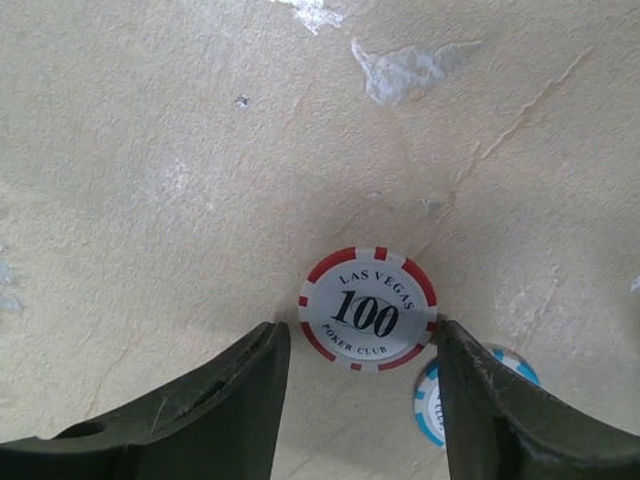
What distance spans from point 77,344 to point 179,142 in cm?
7.6

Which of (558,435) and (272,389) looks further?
(272,389)

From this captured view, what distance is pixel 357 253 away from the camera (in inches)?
5.58

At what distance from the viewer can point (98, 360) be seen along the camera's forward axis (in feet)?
0.558

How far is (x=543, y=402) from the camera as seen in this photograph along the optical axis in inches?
3.23

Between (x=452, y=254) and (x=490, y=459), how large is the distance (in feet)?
0.240

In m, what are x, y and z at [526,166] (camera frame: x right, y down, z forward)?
(0.053, -0.019, 0.126)

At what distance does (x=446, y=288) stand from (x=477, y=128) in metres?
0.046

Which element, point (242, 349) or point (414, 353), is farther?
point (414, 353)

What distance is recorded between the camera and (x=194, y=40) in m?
0.128

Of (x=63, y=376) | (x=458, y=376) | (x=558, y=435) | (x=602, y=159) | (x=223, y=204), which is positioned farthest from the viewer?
(x=63, y=376)

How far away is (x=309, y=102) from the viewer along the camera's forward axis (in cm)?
12.9

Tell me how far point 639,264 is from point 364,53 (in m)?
0.093

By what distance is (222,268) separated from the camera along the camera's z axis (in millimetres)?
151

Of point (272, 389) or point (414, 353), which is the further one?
point (414, 353)

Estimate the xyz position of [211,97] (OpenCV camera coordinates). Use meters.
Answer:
(-0.027, -0.036, 0.133)

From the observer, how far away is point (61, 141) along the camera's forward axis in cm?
14.4

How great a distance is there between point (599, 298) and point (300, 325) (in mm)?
87

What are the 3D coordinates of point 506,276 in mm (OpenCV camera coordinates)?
(53, 10, 138)

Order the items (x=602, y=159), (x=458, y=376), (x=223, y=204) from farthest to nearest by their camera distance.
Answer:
(x=223, y=204), (x=602, y=159), (x=458, y=376)

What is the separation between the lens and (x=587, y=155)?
12.2 cm

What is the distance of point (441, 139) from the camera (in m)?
0.127

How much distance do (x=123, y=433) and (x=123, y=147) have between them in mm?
89
